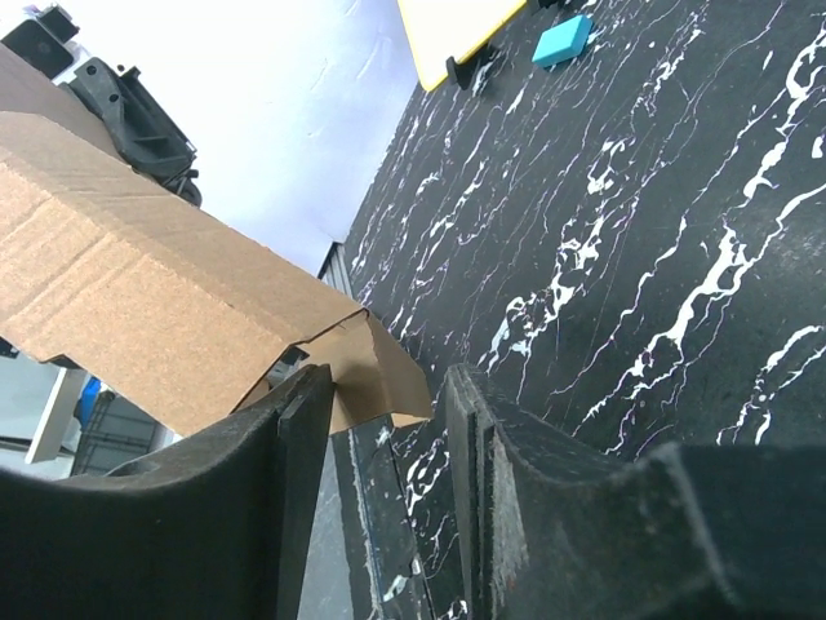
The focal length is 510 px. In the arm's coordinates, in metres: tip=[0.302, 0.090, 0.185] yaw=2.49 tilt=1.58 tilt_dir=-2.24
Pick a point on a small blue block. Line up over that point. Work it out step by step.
Small blue block: pixel (563, 41)
Going straight down, the gripper lands at: (735, 482)
Offset right in the image ≈ 0.030 m (measured in the arm's xy plane; from this camera angle, the point appears left of the landing spot)
Offset up in the image ≈ 0.373 m
Image right, in the arm's axes = (cos(yaw), sin(yaw)) = (cos(2.49), sin(2.49)) = (-0.795, 0.606)
Image up, in the arm's axes = (-sin(yaw), cos(yaw)) = (-0.606, -0.795)
Move = offset right * image right + offset up * image up = 0.030 * (-0.795, 0.606) + 0.373 * (-0.606, -0.795) = (-0.250, -0.278) m
New position = tip + move = (0.302, 0.090) + (-0.250, -0.278) = (0.052, -0.188) m
Length of the move = sqrt((-0.250)^2 + (-0.278)^2) = 0.374 m
Lined up to begin with (within 0.02 m)? 0.374 >= 0.02, so no
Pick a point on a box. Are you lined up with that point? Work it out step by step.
Box: pixel (127, 283)
Going straight down, the gripper lands at: (735, 482)
Offset right in the image ≈ -0.015 m
Offset up in the image ≈ 0.013 m
Image right, in the arm's axes = (cos(yaw), sin(yaw)) = (cos(2.49), sin(2.49)) = (-0.795, 0.606)
Image up, in the arm's axes = (-sin(yaw), cos(yaw)) = (-0.606, -0.795)
Move = offset right * image right + offset up * image up = -0.015 * (-0.795, 0.606) + 0.013 * (-0.606, -0.795) = (0.004, -0.019) m
New position = tip + move = (0.302, 0.090) + (0.004, -0.019) = (0.306, 0.071) m
Length of the move = sqrt(0.004^2 + (-0.019)^2) = 0.019 m
Lined up (within 0.02 m)? 0.019 < 0.02, so yes
